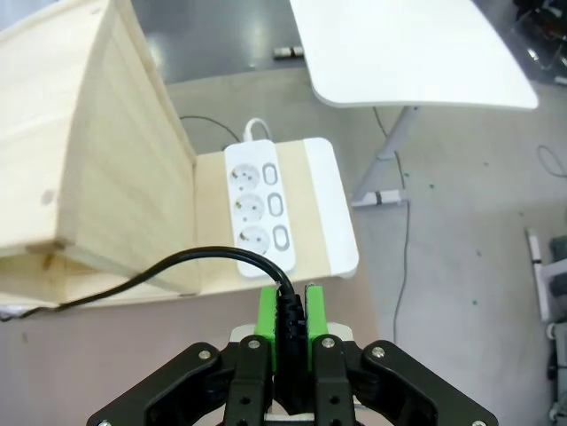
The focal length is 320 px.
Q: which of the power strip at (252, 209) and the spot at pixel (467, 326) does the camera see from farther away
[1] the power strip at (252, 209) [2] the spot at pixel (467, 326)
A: 2
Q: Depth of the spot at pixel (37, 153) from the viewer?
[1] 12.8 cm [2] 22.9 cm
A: 1
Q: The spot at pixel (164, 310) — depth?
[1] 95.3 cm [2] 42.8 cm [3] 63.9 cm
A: 2
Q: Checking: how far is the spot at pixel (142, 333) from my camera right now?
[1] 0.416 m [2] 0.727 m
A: 1
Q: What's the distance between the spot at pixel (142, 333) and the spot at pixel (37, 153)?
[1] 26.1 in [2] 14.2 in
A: 2
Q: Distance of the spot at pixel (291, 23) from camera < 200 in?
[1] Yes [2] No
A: 1
